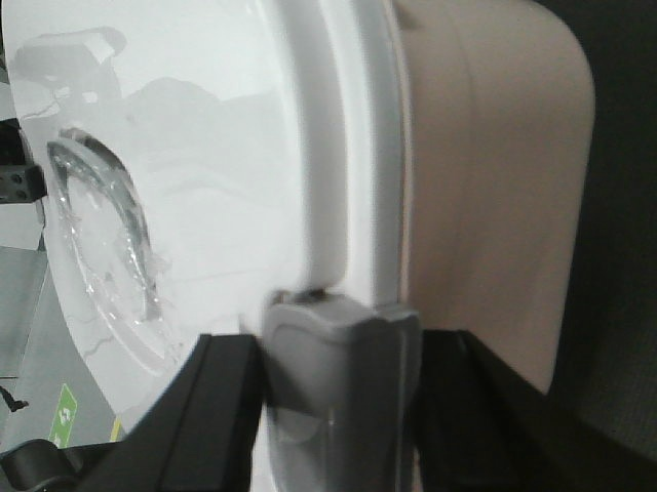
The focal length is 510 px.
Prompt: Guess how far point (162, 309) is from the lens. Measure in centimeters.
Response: 19.0

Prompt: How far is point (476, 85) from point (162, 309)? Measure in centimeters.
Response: 13.9

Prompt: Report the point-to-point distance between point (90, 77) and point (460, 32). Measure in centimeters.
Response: 13.2

